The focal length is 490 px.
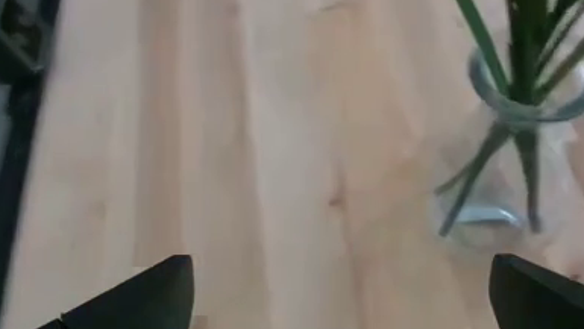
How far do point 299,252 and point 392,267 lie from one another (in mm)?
47

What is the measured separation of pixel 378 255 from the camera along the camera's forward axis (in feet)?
0.80

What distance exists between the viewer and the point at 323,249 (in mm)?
249

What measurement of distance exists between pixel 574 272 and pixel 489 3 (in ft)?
0.62

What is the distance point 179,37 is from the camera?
356 mm

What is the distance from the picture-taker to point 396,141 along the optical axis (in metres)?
0.28

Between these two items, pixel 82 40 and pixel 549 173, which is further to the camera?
pixel 82 40

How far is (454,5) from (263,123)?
0.509 ft

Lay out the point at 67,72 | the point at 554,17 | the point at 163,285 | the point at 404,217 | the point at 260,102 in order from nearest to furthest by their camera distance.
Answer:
the point at 163,285
the point at 554,17
the point at 404,217
the point at 260,102
the point at 67,72

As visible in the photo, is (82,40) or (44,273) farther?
(82,40)

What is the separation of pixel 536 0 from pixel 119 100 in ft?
0.86

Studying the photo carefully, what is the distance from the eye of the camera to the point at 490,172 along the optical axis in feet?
0.86

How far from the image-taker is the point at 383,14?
34.0 cm

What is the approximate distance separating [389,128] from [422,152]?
2.5 cm

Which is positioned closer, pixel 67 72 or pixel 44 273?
pixel 44 273

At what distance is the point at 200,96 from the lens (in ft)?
1.05

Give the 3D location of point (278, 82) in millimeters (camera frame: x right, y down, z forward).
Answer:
(-8, -52, 317)

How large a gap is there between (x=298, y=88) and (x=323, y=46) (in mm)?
39

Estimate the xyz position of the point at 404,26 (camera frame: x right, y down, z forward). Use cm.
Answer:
(7.5, -9.1, 33.0)

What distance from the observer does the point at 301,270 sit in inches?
9.63

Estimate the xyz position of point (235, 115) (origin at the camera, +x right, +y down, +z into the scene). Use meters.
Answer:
(-0.034, -0.029, 0.307)

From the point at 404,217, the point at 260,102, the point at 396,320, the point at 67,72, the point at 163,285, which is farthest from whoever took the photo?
the point at 67,72

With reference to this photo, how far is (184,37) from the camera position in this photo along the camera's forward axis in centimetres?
35.5
